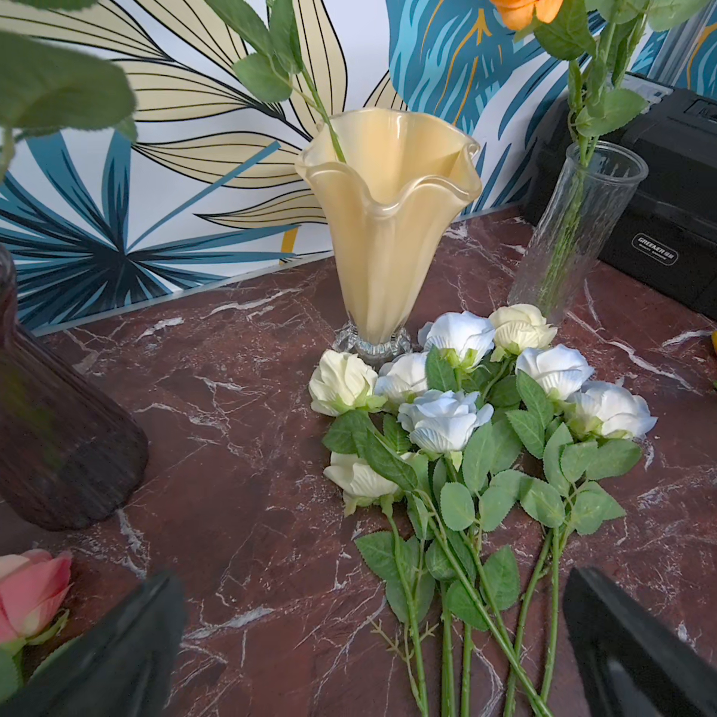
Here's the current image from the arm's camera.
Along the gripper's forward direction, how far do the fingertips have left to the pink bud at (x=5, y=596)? 110 millimeters.
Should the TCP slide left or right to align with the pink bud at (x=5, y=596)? Left.
